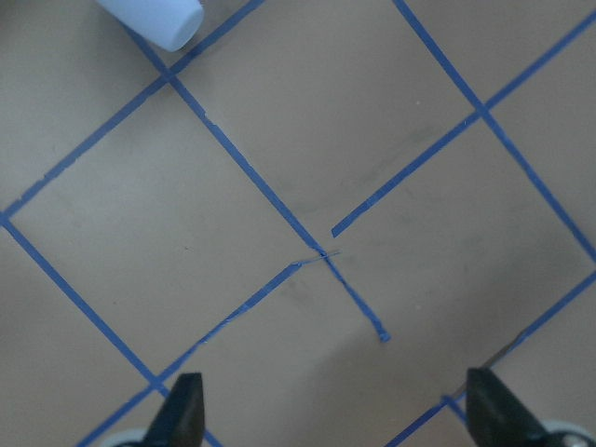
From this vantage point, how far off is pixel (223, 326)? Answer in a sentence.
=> The camera is separated from pixel (223, 326) by 48.3 centimeters.
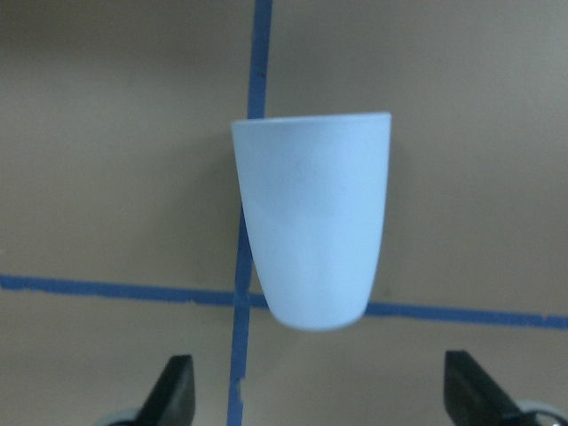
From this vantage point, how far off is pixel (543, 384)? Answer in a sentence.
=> The camera is separated from pixel (543, 384) by 27.5 centimeters.
